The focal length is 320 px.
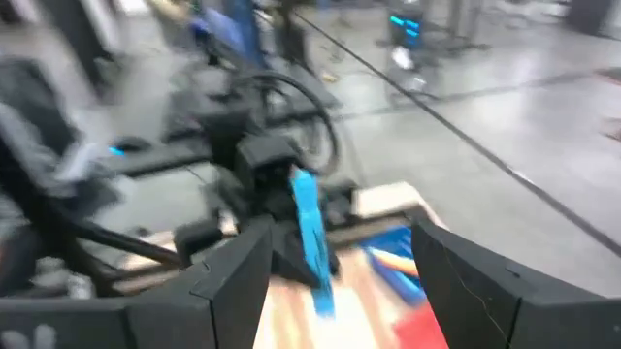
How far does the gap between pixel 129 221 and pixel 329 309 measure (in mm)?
2224

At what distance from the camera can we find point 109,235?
556 mm

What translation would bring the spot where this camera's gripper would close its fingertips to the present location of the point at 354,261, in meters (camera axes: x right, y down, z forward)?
(0.087, 0.171, 0.594)

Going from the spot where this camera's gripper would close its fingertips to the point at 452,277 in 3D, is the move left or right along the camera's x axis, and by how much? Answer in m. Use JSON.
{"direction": "right", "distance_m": 0.026}

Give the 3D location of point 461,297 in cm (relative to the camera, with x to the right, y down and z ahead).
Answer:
(3.7, 3.0, 7.6)

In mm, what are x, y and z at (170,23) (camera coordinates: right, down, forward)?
(-1582, -1717, 3514)

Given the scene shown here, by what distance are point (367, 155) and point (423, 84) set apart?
1366mm

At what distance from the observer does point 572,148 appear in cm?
251.0

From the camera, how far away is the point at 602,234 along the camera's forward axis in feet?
5.922

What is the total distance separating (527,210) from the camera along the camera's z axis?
6.538ft

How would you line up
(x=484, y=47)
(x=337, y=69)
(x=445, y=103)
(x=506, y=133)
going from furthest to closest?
1. (x=484, y=47)
2. (x=337, y=69)
3. (x=445, y=103)
4. (x=506, y=133)

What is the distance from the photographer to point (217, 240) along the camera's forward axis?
10.63 inches

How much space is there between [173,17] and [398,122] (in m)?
2.685

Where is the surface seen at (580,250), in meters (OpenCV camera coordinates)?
(1.495, 0.412, 1.725)

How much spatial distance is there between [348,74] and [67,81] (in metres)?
3.592

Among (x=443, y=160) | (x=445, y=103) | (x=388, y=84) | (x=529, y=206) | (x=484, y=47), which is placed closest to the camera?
(x=529, y=206)

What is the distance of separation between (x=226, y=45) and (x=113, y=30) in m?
4.454

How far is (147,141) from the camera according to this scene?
1042 millimetres

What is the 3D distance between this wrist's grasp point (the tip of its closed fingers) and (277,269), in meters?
0.179

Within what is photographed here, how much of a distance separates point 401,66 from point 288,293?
10.472ft

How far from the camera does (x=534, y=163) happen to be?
2391mm

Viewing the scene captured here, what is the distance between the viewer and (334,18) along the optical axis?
538.6 cm

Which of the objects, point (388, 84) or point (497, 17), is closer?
point (388, 84)

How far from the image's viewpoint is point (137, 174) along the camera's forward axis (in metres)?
0.967

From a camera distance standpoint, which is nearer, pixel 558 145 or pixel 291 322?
pixel 291 322

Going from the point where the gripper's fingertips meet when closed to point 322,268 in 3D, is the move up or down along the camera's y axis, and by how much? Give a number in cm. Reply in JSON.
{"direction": "down", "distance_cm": 5.5}
